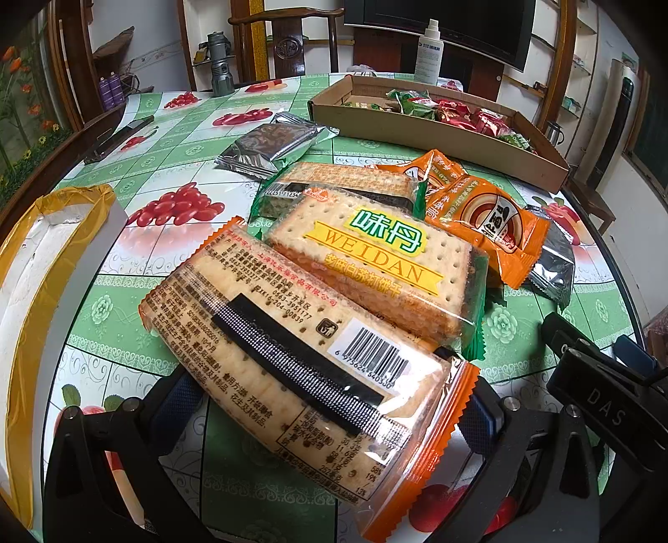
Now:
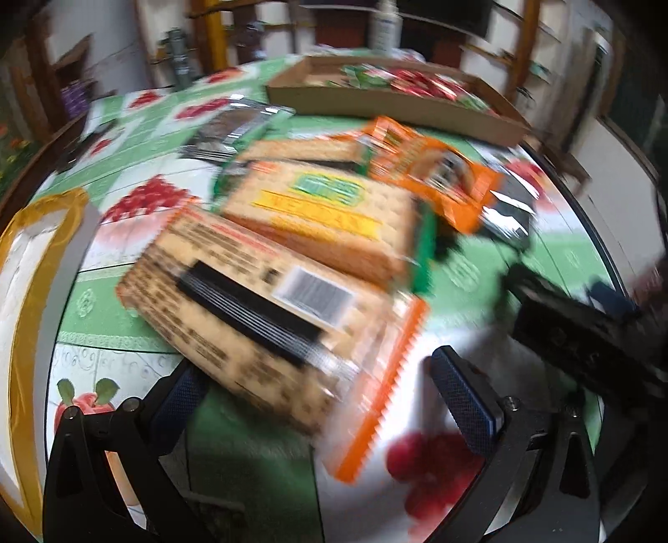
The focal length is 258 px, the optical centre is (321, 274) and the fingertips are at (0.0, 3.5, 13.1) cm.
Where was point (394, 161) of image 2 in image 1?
[444, 201]
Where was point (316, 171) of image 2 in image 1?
[372, 207]
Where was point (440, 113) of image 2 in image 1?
[486, 150]
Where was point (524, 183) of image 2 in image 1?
[562, 230]
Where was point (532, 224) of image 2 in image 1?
[571, 276]
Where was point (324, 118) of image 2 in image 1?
[367, 143]
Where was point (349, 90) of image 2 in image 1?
[395, 116]
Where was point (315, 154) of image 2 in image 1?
[364, 184]
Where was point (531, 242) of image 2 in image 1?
[568, 294]
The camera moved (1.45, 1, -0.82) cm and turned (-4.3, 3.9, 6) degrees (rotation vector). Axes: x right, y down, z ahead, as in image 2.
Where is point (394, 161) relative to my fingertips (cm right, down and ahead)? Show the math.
Same point in image 1: (444, 201)
Lens distortion: too large to triangulate
Depth by eye ≈ 14.9 cm
Right of the camera ≈ 4.7 cm
Down from the camera ≈ -7.2 cm
Offset = (right, down, depth) − fingertips = (4.7, -7.2, 14.9) − (0.0, 3.5, 13.1) = (4.7, -10.7, 1.8) cm
Between the fingers? no
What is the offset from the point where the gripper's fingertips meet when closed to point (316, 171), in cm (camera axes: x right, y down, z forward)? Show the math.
Same point in image 1: (372, 207)
Lens distortion: small
With the camera's turn undone = (372, 207) rotated by (4.3, -3.9, -6) degrees = (347, 183)
Shift in x = 347 − 316 = 31 px
Pixels from centre = 347 − 321 = 26 px
Depth = (focal length × move right − pixels from centre × move ahead) ÷ shift = (258 × 1.45 − 26 × (-0.82)) ÷ 31 = (374.1 − (-21.32)) ÷ 31 = 395.42 ÷ 31 = 12.8 cm
Right of the camera ≈ -0.2 cm
Down from the camera ≈ -5.4 cm
Offset = (right, down, depth) − fingertips = (-0.2, -5.4, 12.8) − (0.0, 3.5, 13.1) = (-0.2, -8.9, -0.3) cm
Between the fingers? no
